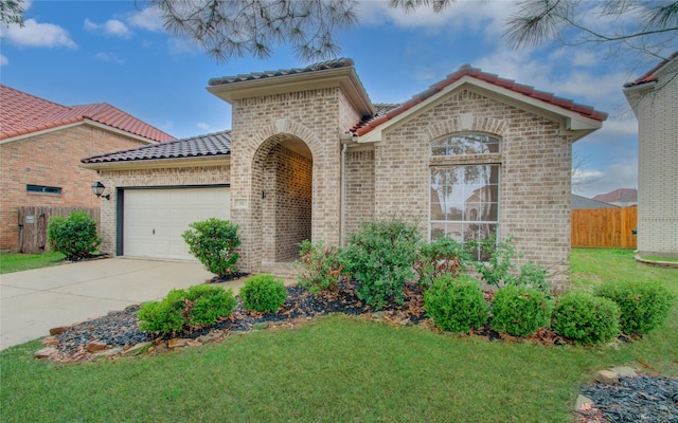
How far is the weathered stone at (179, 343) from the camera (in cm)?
385.7
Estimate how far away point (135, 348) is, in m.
3.70
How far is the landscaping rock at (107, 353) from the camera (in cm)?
362.5
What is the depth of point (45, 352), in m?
3.63
